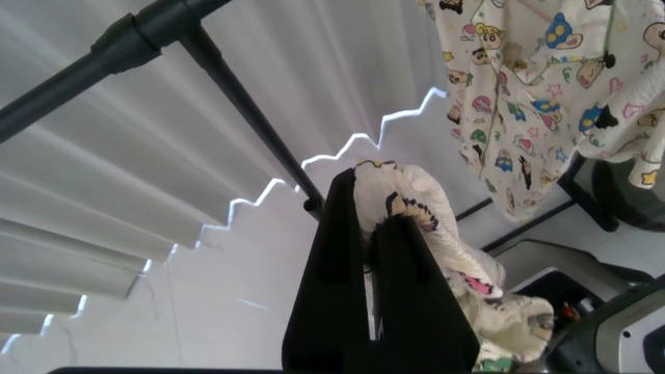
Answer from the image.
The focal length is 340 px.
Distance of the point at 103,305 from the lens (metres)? Close to 1.543 metres.
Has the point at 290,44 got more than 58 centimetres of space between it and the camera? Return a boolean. True
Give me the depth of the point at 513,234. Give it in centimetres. The camera is 115.7 centimetres from the point at 513,234.
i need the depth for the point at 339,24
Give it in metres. 1.024 metres.
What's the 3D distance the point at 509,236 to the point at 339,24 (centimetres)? The distance is about 90.6 centimetres.
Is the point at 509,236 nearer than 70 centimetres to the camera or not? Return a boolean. False
